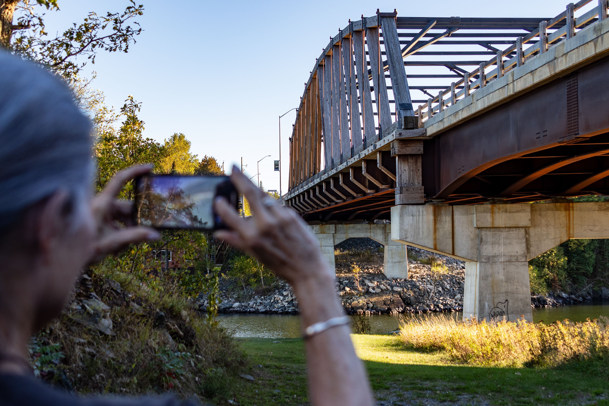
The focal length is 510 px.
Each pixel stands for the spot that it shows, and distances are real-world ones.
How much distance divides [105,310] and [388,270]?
43.3m

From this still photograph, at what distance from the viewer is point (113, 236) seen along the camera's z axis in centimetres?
133

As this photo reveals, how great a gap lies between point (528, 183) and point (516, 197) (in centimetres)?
256

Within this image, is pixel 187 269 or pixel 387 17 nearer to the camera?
pixel 187 269

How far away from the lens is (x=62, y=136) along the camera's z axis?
1027 millimetres

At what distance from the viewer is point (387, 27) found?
22.8 metres

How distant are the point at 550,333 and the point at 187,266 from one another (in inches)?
397

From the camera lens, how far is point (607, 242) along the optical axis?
190 ft

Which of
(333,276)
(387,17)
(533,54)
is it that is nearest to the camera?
(333,276)

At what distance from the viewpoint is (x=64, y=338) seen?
240 inches

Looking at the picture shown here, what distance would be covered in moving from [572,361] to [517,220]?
22.8 feet

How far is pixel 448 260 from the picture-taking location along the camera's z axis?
55110 mm

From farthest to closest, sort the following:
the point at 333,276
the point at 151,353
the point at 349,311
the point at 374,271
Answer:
the point at 374,271 → the point at 349,311 → the point at 151,353 → the point at 333,276

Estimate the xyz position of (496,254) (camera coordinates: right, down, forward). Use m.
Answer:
(6.92, 1.85, 18.74)

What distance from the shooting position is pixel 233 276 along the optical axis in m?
46.8

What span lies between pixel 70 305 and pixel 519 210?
16175 mm

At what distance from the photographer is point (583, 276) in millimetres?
56892

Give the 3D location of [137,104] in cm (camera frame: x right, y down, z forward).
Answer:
(-365, -214, 1118)

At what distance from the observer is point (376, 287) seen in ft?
150

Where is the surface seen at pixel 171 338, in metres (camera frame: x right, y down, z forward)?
(-2.21, 2.26, 8.42)

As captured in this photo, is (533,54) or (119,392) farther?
(533,54)

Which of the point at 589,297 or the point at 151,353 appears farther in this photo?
the point at 589,297

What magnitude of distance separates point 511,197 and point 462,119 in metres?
6.78
